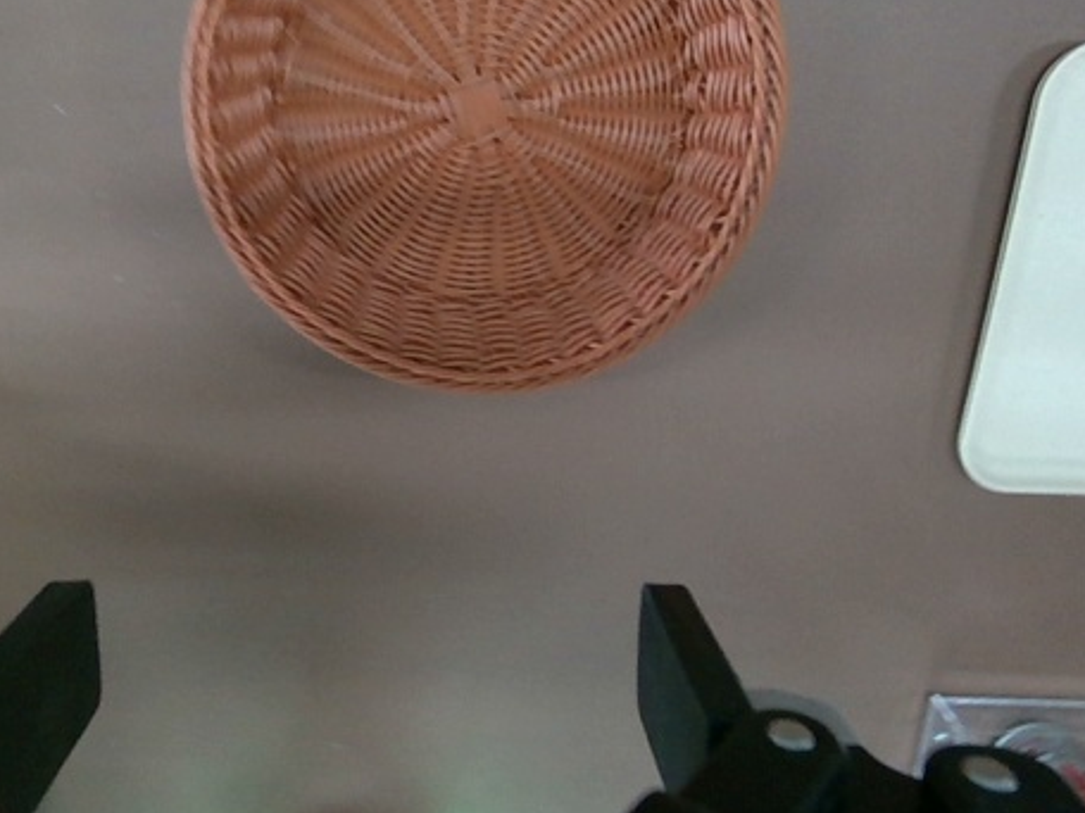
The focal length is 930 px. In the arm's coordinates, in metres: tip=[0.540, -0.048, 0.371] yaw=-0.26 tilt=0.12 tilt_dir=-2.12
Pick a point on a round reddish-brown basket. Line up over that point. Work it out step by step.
Round reddish-brown basket: pixel (488, 62)
Where the gripper would land: (440, 216)
Gap right in the image: about 0.027 m
Gap up in the image: about 0.083 m
Image right, in the arm's axes = (cos(yaw), sin(yaw)) = (cos(-0.26), sin(-0.26)) = (0.966, -0.257)
Image up, in the arm's axes = (-sin(yaw), cos(yaw)) = (0.257, 0.966)
Move = gap right * image right + gap up * image up = 0.027 * (0.966, -0.257) + 0.083 * (0.257, 0.966) = (0.047, 0.073) m
New position = tip + move = (0.540, -0.048) + (0.047, 0.073) = (0.587, 0.025) m
Length of the move = sqrt(0.047^2 + 0.073^2) = 0.087 m
Lined up before moving (within 0.02 m)? 0.087 >= 0.02, so no
